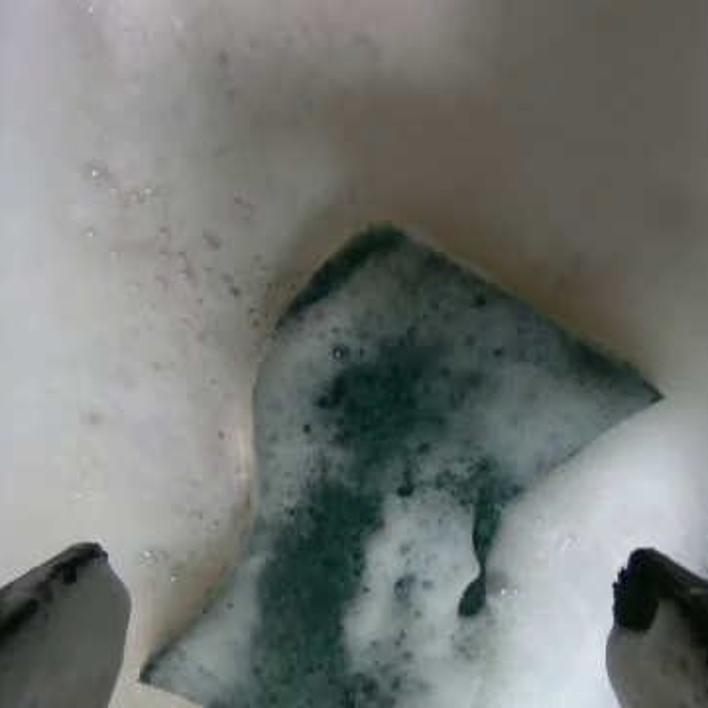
Q1. Tell me the distance from the viewpoint to the sponge located at column 400, row 472. A rough figure will do.
A1. Around 142 mm

Q2. Give the horizontal offset in the image from the fingertips to the sponge located at column 400, row 472. A rough figure will do.
A2. Right: 9 mm

